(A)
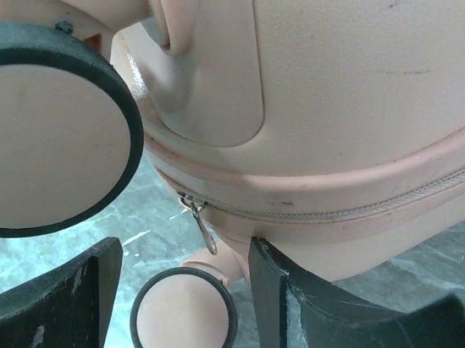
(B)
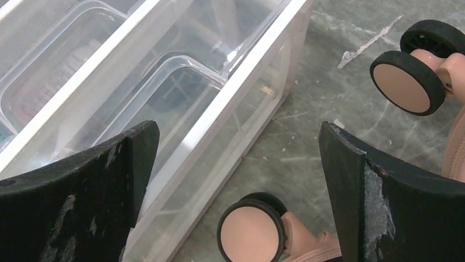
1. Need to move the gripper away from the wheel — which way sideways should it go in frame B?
Left.
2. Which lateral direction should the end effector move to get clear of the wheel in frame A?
Right.
